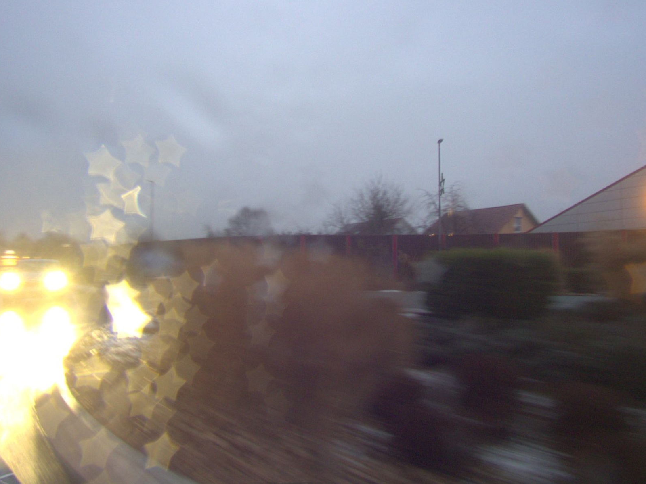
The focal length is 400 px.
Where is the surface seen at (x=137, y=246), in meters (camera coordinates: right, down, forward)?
(-19.22, 0.45, 40.38)

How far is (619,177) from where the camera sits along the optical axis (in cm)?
2867

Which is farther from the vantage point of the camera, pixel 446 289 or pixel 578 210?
pixel 578 210

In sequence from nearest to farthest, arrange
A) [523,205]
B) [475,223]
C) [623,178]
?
1. [623,178]
2. [475,223]
3. [523,205]

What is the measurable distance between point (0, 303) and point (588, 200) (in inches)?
1400

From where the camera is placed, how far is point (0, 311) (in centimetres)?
1295

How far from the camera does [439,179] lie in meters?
24.2

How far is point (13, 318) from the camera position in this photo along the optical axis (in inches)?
520

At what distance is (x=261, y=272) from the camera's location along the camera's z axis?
3.37 m

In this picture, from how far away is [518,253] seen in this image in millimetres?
5563

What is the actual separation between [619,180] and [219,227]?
95.1 ft

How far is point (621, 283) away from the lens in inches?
237

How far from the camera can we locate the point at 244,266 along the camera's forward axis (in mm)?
4262

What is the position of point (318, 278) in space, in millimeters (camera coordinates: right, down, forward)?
(-39, 307, 3463)

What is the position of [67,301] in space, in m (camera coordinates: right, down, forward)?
(-9.25, 2.11, 13.94)

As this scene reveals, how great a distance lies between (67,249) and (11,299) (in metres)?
18.6

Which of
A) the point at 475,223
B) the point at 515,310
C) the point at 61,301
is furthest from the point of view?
the point at 475,223

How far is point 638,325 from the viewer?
205 inches

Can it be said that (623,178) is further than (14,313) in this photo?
Yes

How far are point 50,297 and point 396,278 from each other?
14.4m

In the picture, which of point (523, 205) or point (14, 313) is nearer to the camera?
point (14, 313)

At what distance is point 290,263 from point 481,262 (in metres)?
3.15

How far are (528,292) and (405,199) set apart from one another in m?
50.7
